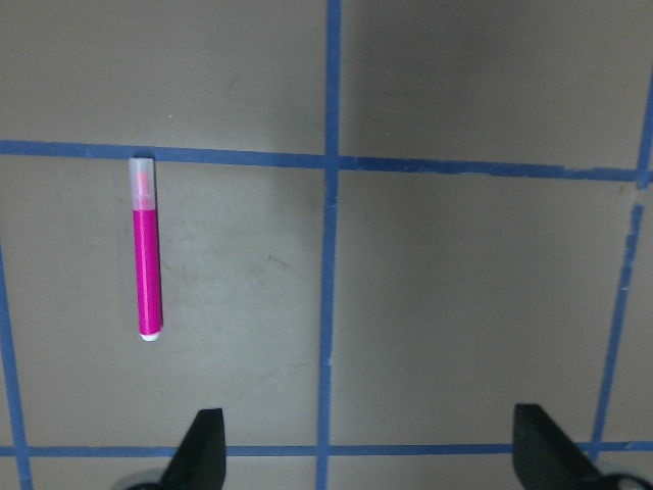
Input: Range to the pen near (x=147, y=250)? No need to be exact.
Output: 34 cm
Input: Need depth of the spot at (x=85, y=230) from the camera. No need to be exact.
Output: 34 cm
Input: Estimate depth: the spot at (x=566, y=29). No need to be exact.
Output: 32 cm
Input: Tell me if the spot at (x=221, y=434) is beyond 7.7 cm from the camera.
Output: Yes
